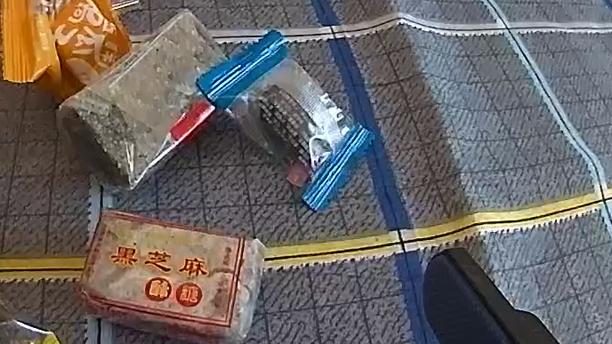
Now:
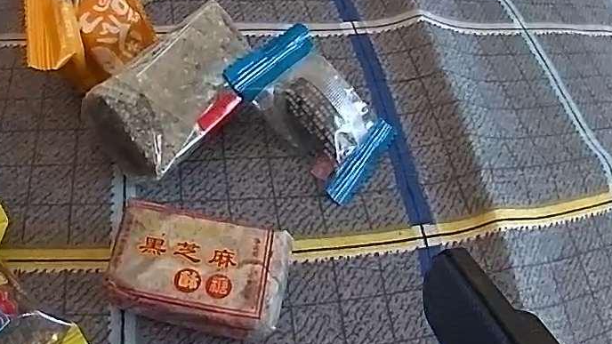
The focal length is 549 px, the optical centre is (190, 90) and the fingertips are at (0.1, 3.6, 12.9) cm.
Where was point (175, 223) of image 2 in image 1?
[147, 232]
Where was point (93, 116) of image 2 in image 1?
[68, 127]
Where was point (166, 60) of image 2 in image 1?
[139, 71]
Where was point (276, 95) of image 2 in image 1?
[249, 103]
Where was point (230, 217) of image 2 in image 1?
[205, 225]
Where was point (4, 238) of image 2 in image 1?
out of view
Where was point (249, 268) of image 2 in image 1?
[220, 277]
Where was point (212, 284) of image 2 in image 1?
[182, 292]
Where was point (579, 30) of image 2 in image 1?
[564, 28]
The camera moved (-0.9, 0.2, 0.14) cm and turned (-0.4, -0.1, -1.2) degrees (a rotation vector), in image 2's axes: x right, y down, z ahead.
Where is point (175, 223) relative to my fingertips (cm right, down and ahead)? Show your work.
In image 1: (147, 232)
Lens distortion: small
Without the rotation = (147, 232) rotated by (0.4, 0.1, 1.2) degrees = (145, 227)
Disparity in x = 145 − 175 = -30 px
Pixels from centre = 145 − 190 = -45 px
Depth = (focal length × move right − pixels from centre × move ahead) ÷ disparity = (549 × (-0.9) − (-45) × 0.14) ÷ (-30) = (-494.1 − (-6.3)) ÷ (-30) = -487.8 ÷ (-30) = 16.3 cm
Right of the camera = (x − centre x) × depth ÷ focal length = (175 − 190) × 16.3 ÷ 549 = -0.4 cm
Down from the camera = (y − centre y) × depth ÷ focal length = (223 − 90) × 16.3 ÷ 549 = 3.9 cm
From the fingertips = (right, down, depth) − fingertips = (-0.4, 3.9, 16.3) − (0.1, 3.6, 12.9) = (-0.5, 0.3, 3.4) cm
Between the fingers? no
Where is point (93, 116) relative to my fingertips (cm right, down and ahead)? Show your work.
In image 1: (68, 127)
Lens distortion: small
Without the rotation = (68, 127) rotated by (0.4, 0.1, 1.2) degrees = (68, 121)
Disparity in x = 68 − 93 = -25 px
Pixels from centre = 68 − 190 = -122 px
Depth = (focal length × move right − pixels from centre × move ahead) ÷ disparity = (549 × (-0.9) − (-122) × 0.14) ÷ (-25) = (-494.1 − (-17.08)) ÷ (-25) = -477.02 ÷ (-25) = 19.1 cm
Right of the camera = (x − centre x) × depth ÷ focal length = (93 − 190) × 19.1 ÷ 549 = -3.4 cm
Down from the camera = (y − centre y) × depth ÷ focal length = (116 − 90) × 19.1 ÷ 549 = 0.9 cm
From the fingertips = (right, down, depth) − fingertips = (-3.4, 0.9, 19.1) − (0.1, 3.6, 12.9) = (-3.5, -2.7, 6.2) cm
Between the fingers? no
